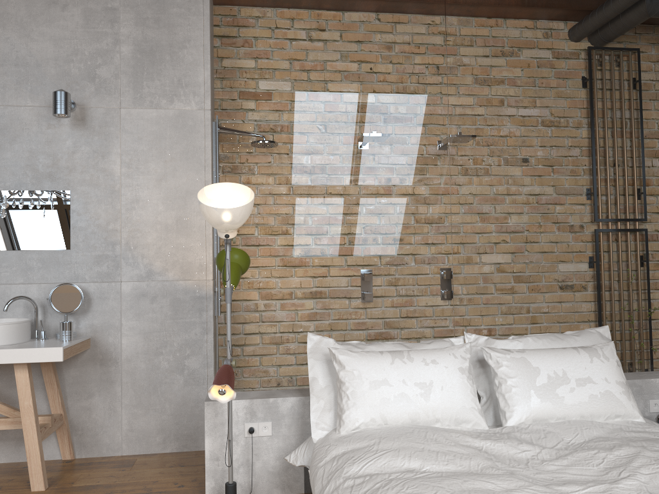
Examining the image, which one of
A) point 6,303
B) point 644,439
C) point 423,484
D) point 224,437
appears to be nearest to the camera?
point 423,484

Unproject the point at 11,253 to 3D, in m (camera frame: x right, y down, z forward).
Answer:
(-2.00, 0.04, 3.58)

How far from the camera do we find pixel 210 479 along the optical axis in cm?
289

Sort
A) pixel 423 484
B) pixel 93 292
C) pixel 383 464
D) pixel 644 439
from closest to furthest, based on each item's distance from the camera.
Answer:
pixel 423 484, pixel 383 464, pixel 644 439, pixel 93 292

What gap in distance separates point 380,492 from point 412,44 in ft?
8.18

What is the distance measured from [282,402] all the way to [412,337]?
0.84 meters

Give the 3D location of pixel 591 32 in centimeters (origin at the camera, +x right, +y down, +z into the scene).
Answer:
(161, -132, 352)

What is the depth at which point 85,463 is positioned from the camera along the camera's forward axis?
3484 millimetres

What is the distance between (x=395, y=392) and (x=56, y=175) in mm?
2547

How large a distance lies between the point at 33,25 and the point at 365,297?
274cm

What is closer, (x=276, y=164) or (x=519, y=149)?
(x=276, y=164)

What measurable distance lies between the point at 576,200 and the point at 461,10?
52.6 inches

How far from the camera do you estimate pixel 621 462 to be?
2.15m

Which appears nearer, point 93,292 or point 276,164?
point 276,164

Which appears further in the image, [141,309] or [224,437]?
[141,309]

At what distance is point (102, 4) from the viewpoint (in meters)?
3.73

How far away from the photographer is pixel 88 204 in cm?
366

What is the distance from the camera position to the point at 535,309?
3.39 metres

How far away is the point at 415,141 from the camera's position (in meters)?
3.33

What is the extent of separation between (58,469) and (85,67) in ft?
8.22

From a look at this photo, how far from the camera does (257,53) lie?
3.22 metres

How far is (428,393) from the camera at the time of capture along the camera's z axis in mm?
2640

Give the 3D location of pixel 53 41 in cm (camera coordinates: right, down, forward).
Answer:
(-178, -132, 367)
